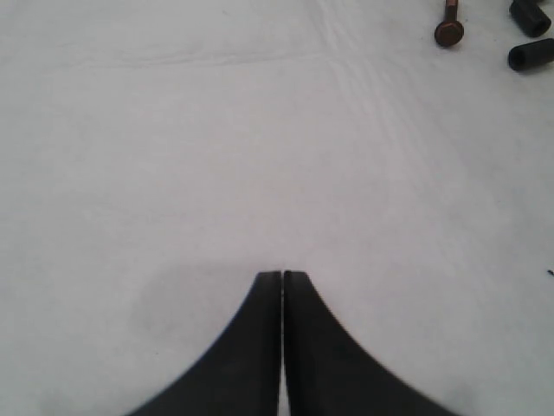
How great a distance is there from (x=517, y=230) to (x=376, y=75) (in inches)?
5.56

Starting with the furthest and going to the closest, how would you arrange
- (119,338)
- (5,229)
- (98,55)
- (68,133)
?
1. (98,55)
2. (68,133)
3. (5,229)
4. (119,338)

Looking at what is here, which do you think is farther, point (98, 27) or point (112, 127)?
point (98, 27)

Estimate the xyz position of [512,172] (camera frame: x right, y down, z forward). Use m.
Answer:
(0.148, -0.011, 0.272)

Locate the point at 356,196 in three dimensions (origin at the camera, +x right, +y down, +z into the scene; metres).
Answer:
(0.046, 0.004, 0.251)

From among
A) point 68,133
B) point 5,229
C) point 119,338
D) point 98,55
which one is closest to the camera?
point 119,338

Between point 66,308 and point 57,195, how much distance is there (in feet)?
0.21

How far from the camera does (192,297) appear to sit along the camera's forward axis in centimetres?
20.8

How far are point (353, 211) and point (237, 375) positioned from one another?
0.601ft

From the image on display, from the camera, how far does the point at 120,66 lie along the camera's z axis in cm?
29.4

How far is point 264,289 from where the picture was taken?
102 mm

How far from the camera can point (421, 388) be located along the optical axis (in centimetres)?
19.3

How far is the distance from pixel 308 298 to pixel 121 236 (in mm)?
153

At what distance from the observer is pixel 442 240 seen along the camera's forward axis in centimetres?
23.9

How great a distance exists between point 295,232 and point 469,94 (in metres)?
0.18

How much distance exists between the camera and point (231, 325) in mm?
87

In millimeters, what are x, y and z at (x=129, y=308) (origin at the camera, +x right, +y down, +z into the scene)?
(-70, 56, 202)

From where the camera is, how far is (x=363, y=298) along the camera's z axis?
0.21m

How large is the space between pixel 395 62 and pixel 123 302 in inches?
9.88

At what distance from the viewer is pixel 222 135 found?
26.8 centimetres

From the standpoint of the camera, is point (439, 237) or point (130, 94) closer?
point (439, 237)

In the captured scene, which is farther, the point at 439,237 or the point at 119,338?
the point at 439,237

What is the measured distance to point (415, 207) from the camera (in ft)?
0.82
